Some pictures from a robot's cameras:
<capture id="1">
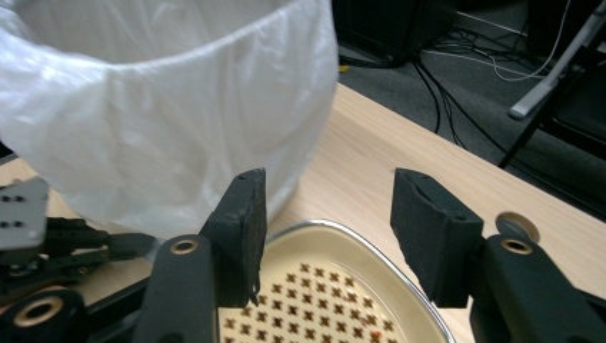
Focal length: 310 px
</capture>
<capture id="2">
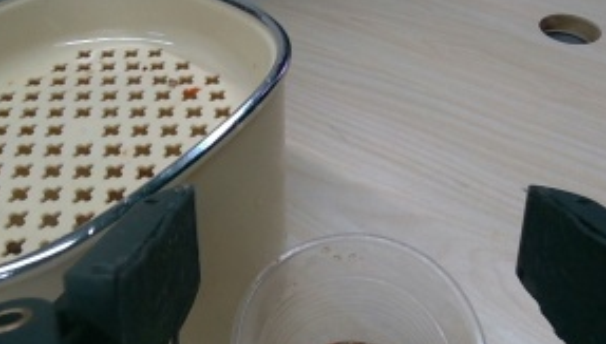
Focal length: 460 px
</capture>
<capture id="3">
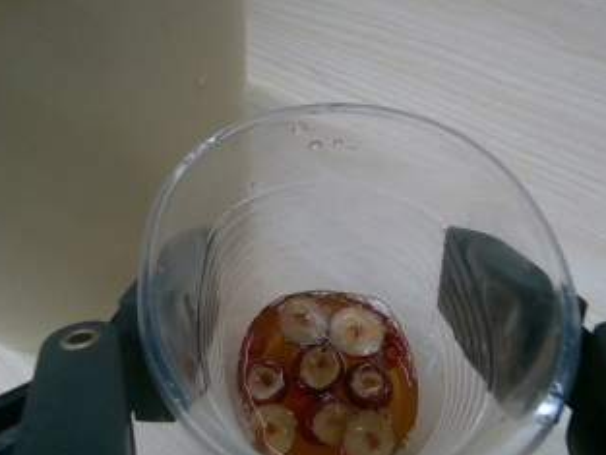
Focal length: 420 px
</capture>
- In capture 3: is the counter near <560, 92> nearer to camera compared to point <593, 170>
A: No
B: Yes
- A: No
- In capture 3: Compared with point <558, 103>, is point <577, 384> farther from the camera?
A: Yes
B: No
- B: No
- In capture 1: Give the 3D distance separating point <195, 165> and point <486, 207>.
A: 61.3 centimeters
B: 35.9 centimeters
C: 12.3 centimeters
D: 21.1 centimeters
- B: 35.9 centimeters
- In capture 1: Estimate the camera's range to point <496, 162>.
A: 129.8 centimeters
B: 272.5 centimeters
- A: 129.8 centimeters
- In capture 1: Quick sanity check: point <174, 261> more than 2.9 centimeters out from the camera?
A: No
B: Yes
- B: Yes
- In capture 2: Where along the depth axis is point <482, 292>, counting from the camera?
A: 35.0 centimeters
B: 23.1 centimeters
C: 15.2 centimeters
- B: 23.1 centimeters
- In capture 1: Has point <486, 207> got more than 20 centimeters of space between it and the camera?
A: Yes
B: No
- A: Yes
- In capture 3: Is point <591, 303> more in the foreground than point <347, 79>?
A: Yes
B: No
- A: Yes
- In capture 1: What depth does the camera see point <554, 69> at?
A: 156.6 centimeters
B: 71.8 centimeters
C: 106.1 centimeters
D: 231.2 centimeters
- A: 156.6 centimeters
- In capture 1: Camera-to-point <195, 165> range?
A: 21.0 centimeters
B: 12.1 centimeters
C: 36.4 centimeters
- A: 21.0 centimeters
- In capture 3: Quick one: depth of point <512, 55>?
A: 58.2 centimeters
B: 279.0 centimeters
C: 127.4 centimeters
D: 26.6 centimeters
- D: 26.6 centimeters
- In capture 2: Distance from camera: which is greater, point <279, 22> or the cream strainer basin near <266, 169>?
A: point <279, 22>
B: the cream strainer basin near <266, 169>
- A: point <279, 22>
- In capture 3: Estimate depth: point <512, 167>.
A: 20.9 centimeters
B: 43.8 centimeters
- A: 20.9 centimeters
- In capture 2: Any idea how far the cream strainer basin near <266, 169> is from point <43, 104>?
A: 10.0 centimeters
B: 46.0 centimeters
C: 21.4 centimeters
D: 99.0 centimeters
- A: 10.0 centimeters
